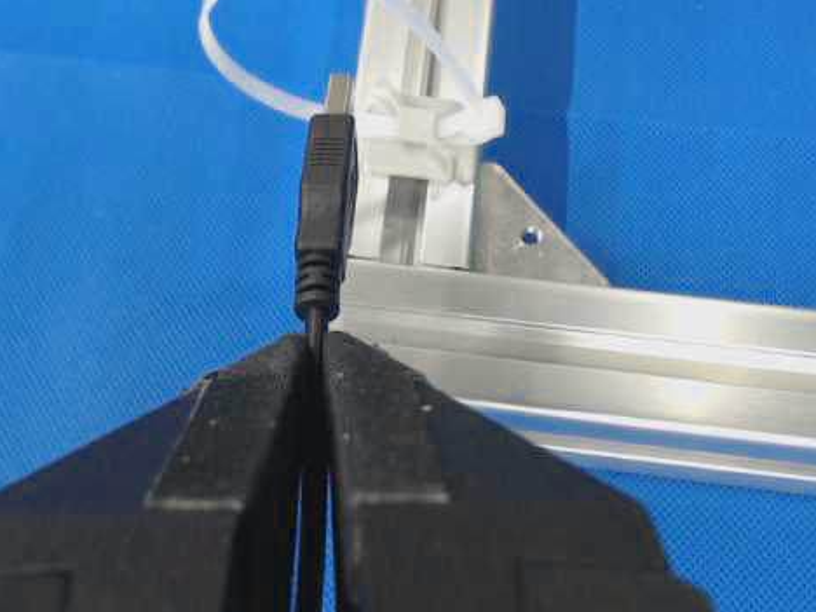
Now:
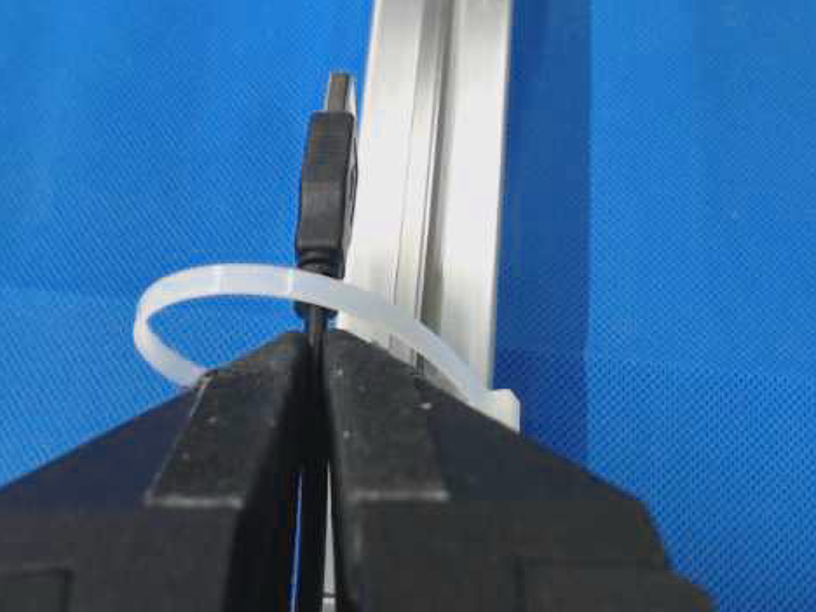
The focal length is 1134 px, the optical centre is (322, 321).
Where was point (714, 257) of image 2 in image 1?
[683, 38]
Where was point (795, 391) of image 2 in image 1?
[747, 143]
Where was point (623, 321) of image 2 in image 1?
[602, 88]
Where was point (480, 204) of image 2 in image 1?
out of view
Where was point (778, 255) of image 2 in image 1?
[739, 38]
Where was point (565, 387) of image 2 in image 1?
[551, 139]
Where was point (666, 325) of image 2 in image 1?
[639, 91]
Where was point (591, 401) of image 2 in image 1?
[573, 150]
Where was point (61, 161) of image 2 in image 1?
out of view
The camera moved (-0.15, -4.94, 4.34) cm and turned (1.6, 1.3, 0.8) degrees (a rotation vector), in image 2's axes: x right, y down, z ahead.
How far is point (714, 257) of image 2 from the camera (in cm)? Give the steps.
In image 1: (683, 38)
Lens distortion: small
Without the rotation = (683, 38) rotated by (-1.6, -1.3, -0.8) degrees = (649, 68)
Disparity in y = 68 - 257 = -189 px
Pixels from centre = 68 - 321 = -253 px
Depth = (focal length * move down - pixels from centre * move ahead) / disparity = (1134 * (-4.94) - (-253) * 4.34) / (-189) = (-5601.96 - (-1098.02)) / (-189) = -4503.94 / (-189) = 23.8 cm
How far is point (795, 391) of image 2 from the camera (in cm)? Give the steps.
In image 1: (747, 143)
Lens distortion: small
Without the rotation = (747, 143) rotated by (-1.6, -1.3, -0.8) degrees = (714, 171)
Disparity in y = 171 - 391 = -220 px
Pixels from centre = 171 - 321 = -150 px
Depth = (focal length * move down - pixels from centre * move ahead) / disparity = (1134 * (-4.94) - (-150) * 4.34) / (-220) = (-5601.96 - (-651)) / (-220) = -4950.96 / (-220) = 22.5 cm
